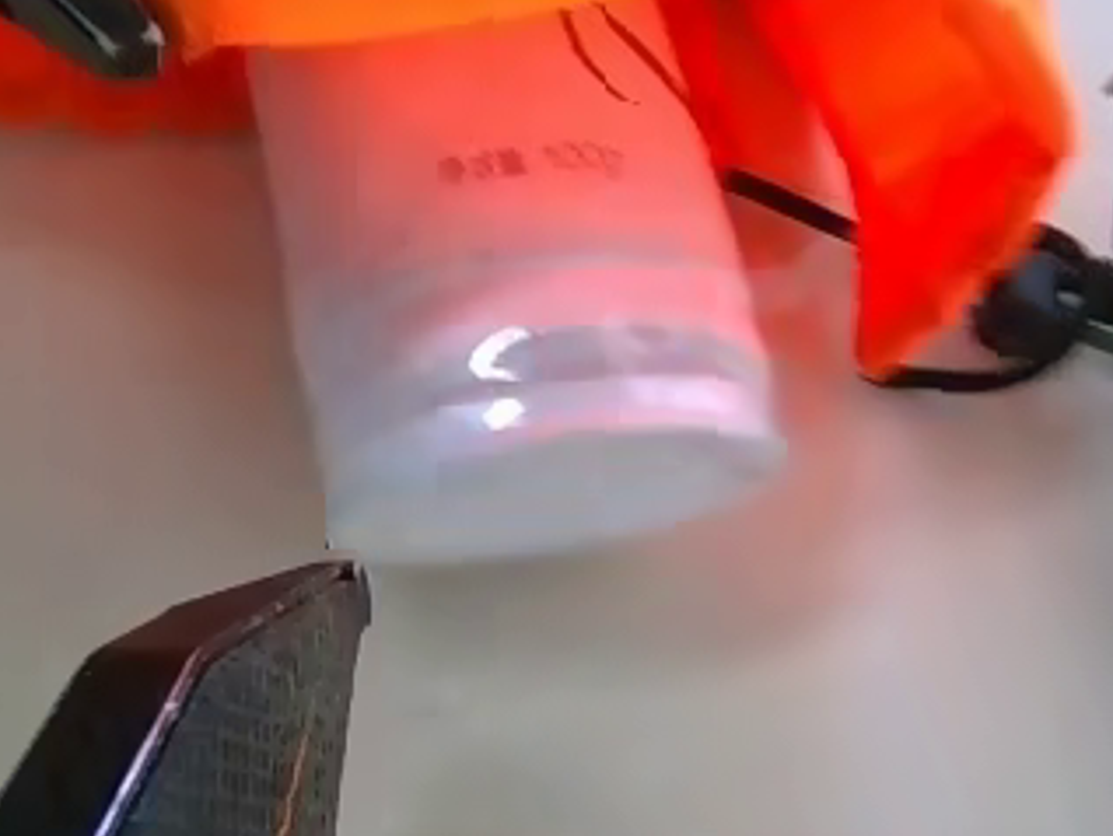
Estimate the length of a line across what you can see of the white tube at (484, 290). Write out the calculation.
Physical size ≈ 4.4 cm
Opposite edges: (290, 324), (735, 248)
Size in pixels = √((735 − 290)² + (324 − 248)²) = 451 px
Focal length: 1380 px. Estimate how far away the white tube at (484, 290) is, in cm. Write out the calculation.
Distance from the camera = focal length × physical size ÷ size in pixels = 1380 × 4.4 ÷ 451 = 13.5 cm
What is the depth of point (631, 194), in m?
0.132
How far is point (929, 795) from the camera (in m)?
0.136
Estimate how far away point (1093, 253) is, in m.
0.169
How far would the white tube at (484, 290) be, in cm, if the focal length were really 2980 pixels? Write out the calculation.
Distance from the camera = focal length × physical size ÷ size in pixels = 2980 × 4.4 ÷ 451 = 29.1 cm
